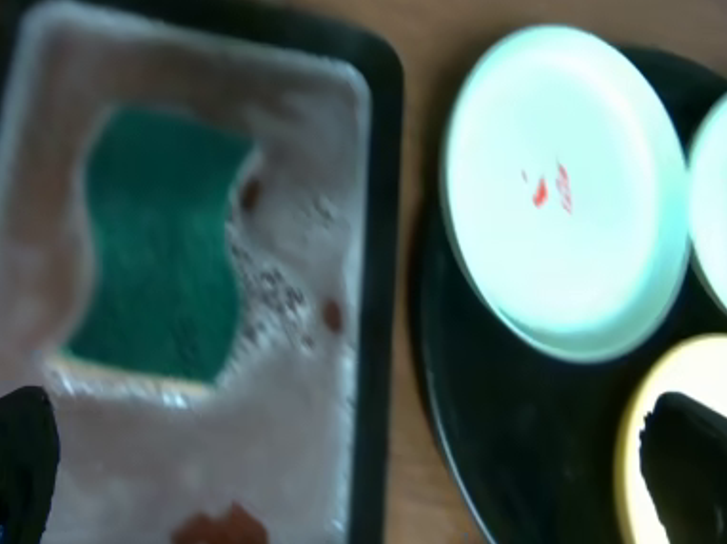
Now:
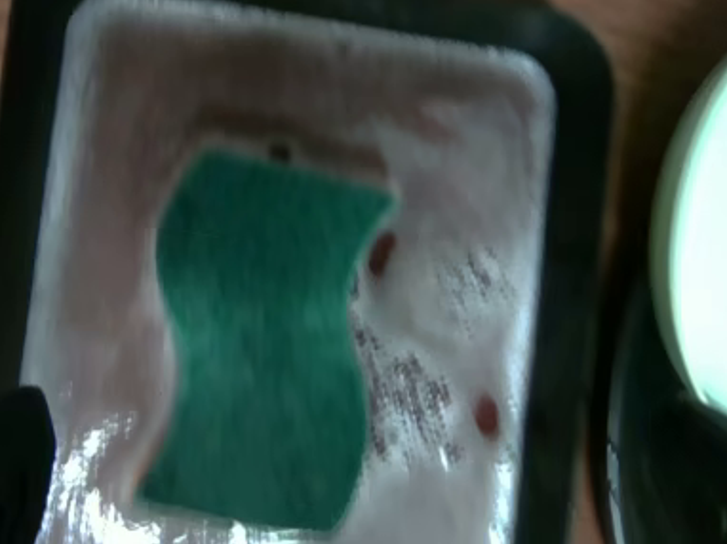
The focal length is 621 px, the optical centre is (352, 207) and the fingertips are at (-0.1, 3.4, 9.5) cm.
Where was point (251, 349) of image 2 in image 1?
[154, 242]
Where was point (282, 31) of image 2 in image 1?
[180, 39]
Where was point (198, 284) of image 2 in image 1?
[115, 199]
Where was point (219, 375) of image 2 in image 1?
[129, 265]
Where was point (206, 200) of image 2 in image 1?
[122, 141]
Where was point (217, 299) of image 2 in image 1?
[129, 210]
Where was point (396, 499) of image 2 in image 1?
[265, 374]
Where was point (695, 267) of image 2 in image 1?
[471, 206]
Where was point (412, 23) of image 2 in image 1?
[271, 37]
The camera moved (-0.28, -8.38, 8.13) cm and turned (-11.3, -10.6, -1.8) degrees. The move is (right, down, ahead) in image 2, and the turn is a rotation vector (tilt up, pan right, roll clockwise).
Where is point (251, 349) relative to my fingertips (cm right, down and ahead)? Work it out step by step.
In image 1: (154, 242)
Lens distortion: small
Corrected for the turn = (154, 242) rotated by (11.3, 10.6, 1.8) degrees = (275, 115)
Shift in y = 115 - 349 = -234 px
Pixels from centre = 115 - 207 = -92 px
Depth = (focal length · move down - pixels from centre · move ahead) / shift = (621 · (-8.38) - (-92) · 8.13) / (-234) = (-5203.98 - (-747.96)) / (-234) = -4456.02 / (-234) = 19.0 cm
Right of the camera = (x - centre x) · depth / focal length = (251 - 352) · 19.0 / 621 = -3.1 cm
Down from the camera = (y - centre y) · depth / focal length = (349 - 207) · 19.0 / 621 = 4.3 cm
From the fingertips = (right, down, depth) - fingertips = (-3.1, 4.3, 19.0) - (-0.1, 3.4, 9.5) = (-3.0, 0.9, 9.5) cm
Between the fingers? no
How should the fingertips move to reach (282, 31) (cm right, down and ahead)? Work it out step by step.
In image 1: (180, 39)
Lens distortion: small
Corrected for the turn = (180, 39) rotated by (11.3, 10.6, 1.8) degrees = (298, -97)
Shift in y = -97 - 31 = -128 px
Pixels from centre = -97 - 207 = -304 px
Depth = (focal length · move down - pixels from centre · move ahead) / shift = (621 · (-8.38) - (-304) · 8.13) / (-128) = (-5203.98 - (-2471.52)) / (-128) = -2732.46 / (-128) = 21.3 cm
Right of the camera = (x - centre x) · depth / focal length = (282 - 352) · 21.3 / 621 = -2.4 cm
Down from the camera = (y - centre y) · depth / focal length = (31 - 207) · 21.3 / 621 = -6.0 cm
From the fingertips = (right, down, depth) - fingertips = (-2.4, -6.0, 21.3) - (-0.1, 3.4, 9.5) = (-2.3, -9.4, 11.8) cm
Between the fingers? no
